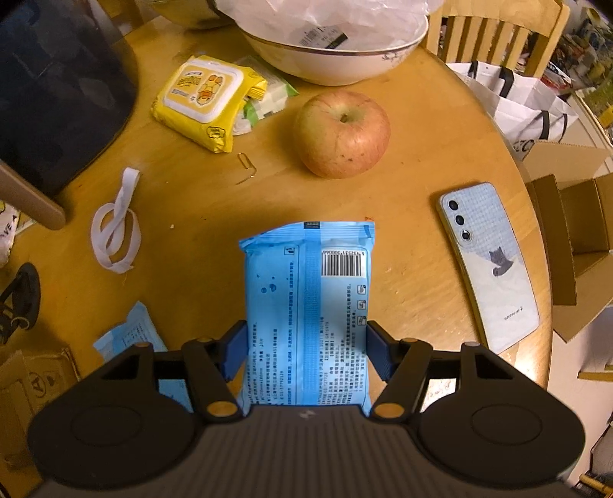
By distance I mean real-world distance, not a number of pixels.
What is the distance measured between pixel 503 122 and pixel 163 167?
1.508 feet

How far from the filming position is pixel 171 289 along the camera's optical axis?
23.9 cm

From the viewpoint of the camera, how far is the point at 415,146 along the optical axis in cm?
25.5

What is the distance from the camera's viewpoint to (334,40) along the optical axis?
0.583ft

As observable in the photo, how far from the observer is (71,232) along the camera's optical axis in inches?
10.12

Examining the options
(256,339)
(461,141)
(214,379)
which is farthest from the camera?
(461,141)

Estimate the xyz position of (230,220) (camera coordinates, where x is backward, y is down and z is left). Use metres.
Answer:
(-0.248, -0.036, 0.065)

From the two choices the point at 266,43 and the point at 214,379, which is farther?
the point at 266,43

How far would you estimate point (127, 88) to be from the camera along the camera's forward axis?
24.5 centimetres

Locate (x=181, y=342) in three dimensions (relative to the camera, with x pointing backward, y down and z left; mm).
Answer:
(-230, 73, 108)

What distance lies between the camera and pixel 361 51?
178mm

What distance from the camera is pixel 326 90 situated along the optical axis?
27.1 cm

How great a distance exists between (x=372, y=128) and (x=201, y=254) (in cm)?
17.7

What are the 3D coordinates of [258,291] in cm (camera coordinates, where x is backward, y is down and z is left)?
(-13.9, 1.6, 2.2)

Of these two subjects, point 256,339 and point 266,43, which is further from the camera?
point 266,43

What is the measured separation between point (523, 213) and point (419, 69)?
8.40 inches

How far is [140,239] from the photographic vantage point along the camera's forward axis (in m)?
0.245

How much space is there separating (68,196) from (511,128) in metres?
0.639

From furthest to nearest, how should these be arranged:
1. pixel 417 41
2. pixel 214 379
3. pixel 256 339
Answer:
pixel 417 41
pixel 256 339
pixel 214 379

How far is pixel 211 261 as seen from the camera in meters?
0.242

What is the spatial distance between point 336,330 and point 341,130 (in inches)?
5.33

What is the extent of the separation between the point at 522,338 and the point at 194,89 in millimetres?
400

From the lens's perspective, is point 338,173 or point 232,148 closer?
point 338,173
